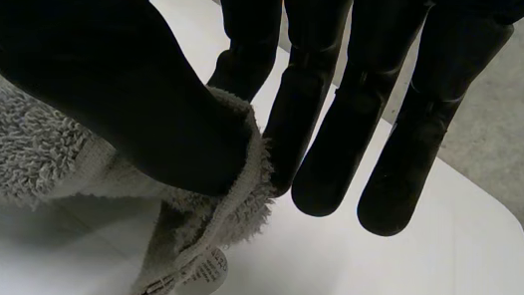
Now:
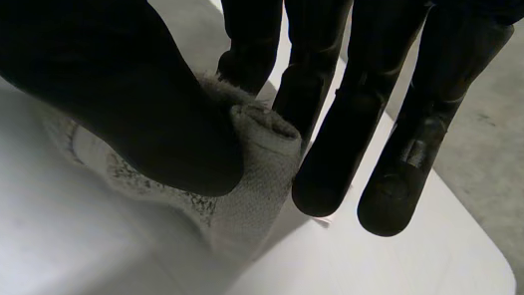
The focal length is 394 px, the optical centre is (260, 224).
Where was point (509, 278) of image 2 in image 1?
[513, 221]
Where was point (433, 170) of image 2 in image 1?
hidden
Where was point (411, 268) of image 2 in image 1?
[419, 222]
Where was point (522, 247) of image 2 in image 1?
[515, 187]
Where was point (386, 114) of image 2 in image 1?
hidden
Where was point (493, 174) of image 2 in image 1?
[465, 120]
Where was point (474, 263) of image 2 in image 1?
[476, 211]
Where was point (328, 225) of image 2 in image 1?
hidden
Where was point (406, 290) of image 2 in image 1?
[423, 244]
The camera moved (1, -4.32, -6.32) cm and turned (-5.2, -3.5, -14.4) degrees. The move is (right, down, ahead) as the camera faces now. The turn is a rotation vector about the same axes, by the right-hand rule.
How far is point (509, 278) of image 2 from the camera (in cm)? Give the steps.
In image 1: (513, 221)
Lens distortion: small
With the camera's turn undone = (513, 221) rotated by (5.2, 3.5, 14.4) degrees = (544, 253)
Disparity in x = 544 − 509 = 35 px
Pixels from centre = 544 − 260 = 284 px
Depth = (focal length × move right − pixels from centre × move ahead) ÷ disparity = (394 × 1 − 284 × (-6.32)) ÷ 35 = (394 − (-1794.88)) ÷ 35 = 2188.88 ÷ 35 = 62.5 cm
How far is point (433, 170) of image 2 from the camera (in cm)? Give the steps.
In image 1: hidden, so can't triangulate
Depth by eye ≈ 65.7 cm
